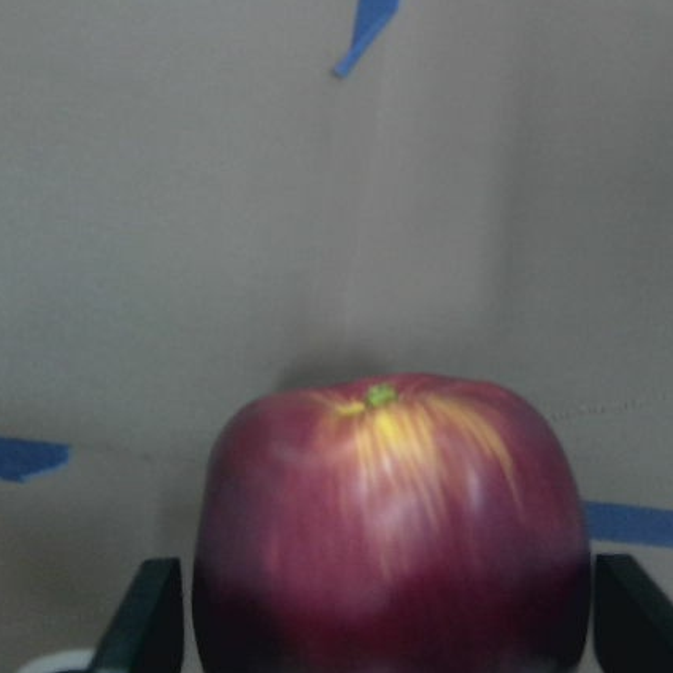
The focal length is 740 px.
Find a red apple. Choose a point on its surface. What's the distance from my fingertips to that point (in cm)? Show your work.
Where the fingertips would meet: pixel (383, 578), depth: about 16.0 cm
Red apple: pixel (394, 545), depth: about 12.3 cm
Forward = object depth - fingertip depth = 12.3 - 16.0 = -3.7 cm
Right of the fingertips: about -0.1 cm
Down from the fingertips: about -1.9 cm
Total distance = sqrt(forward^2 + right^2 + down^2) = sqrt((-3.7)^2 + (-0.1)^2 + (-1.9)^2) = 4.2 cm
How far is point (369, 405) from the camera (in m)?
0.14
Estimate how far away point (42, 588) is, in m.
0.17
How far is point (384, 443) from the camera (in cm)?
13.2
